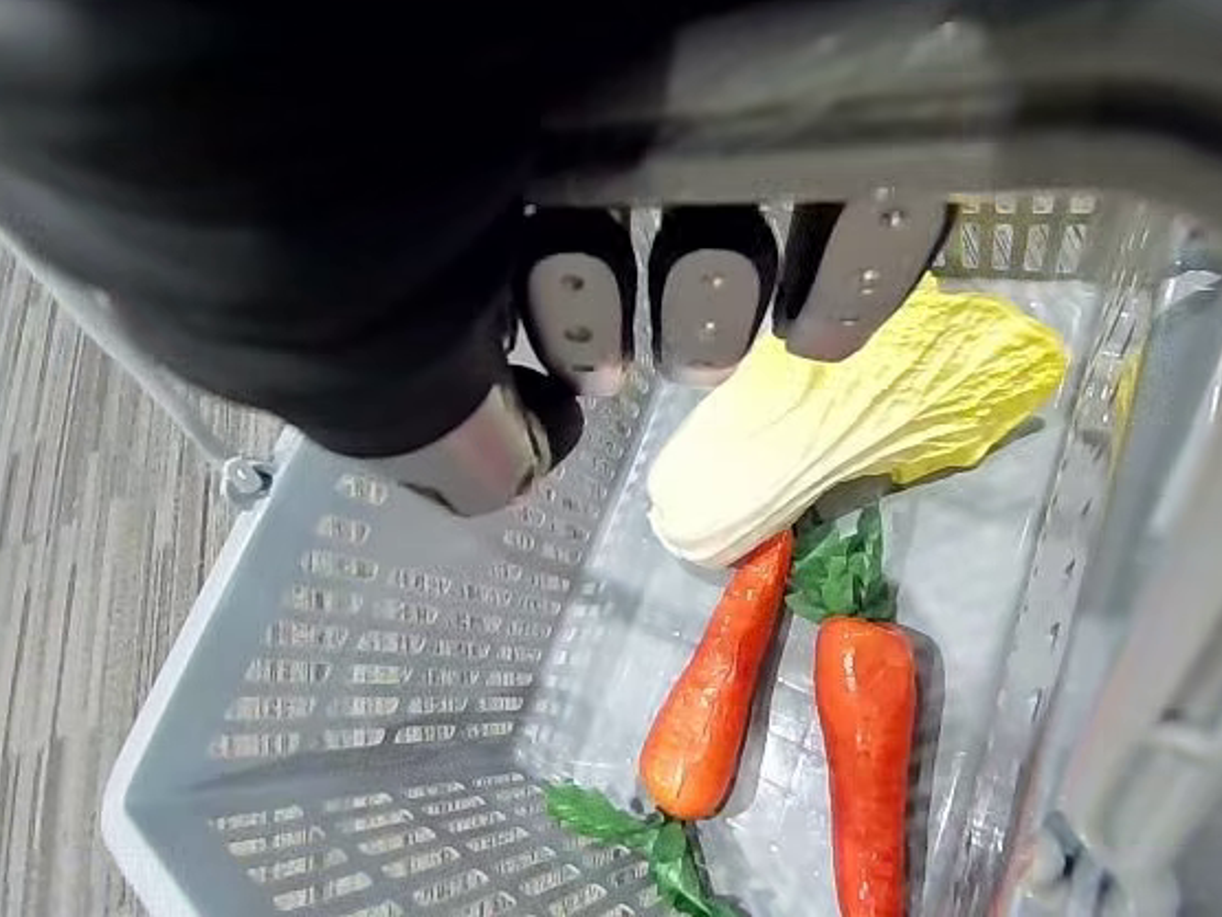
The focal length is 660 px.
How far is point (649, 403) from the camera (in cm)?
38.7
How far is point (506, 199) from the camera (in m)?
0.066
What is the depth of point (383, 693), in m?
0.289
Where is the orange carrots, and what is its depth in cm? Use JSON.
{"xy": [721, 665], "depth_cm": 30.3}
